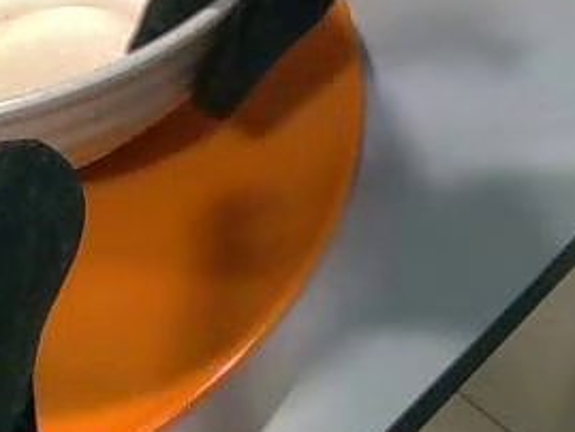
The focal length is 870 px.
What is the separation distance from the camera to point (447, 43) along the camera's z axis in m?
0.283

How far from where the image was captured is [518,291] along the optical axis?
22.6cm

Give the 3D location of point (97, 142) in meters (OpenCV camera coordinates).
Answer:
(-0.046, -0.018, 0.212)

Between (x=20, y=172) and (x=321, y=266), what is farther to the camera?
(x=321, y=266)

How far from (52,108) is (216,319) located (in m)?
0.068

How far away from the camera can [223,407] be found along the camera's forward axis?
0.688 feet

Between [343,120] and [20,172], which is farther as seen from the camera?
[343,120]

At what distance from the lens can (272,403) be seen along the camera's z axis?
0.689 feet

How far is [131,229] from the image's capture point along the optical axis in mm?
239

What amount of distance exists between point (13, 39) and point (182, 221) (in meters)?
0.083

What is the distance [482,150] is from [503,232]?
0.095 ft

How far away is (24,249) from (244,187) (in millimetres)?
165

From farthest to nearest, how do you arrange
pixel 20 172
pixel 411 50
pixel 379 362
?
pixel 411 50
pixel 379 362
pixel 20 172

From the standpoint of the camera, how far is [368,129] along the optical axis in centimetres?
26.2

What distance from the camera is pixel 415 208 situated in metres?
0.243

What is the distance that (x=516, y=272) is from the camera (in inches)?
9.02

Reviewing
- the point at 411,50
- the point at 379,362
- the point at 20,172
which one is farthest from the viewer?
the point at 411,50

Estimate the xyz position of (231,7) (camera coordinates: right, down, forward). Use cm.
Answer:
(-1.3, -4.8, 19.9)

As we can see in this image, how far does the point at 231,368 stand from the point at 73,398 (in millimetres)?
38

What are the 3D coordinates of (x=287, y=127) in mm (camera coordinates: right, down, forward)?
(0, -26, 257)

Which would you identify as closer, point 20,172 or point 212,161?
point 20,172

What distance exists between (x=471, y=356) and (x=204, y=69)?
0.319ft

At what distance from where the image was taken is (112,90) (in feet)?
0.631
